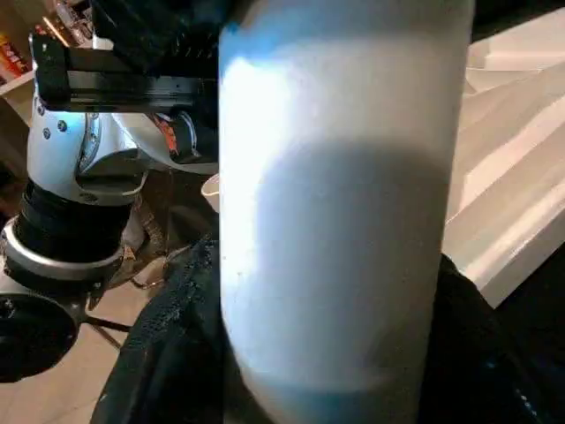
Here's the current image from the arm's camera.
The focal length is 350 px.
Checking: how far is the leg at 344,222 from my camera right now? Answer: 6 cm
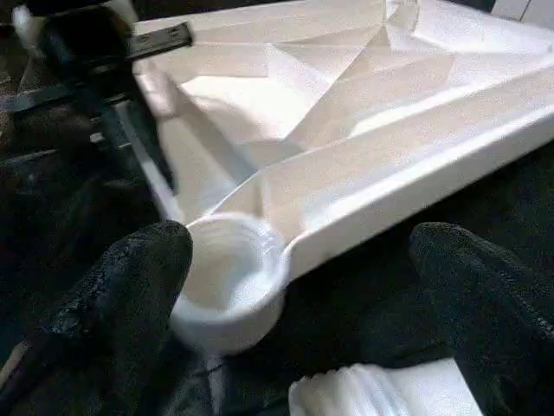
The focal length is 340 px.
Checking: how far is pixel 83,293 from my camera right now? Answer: 6 cm
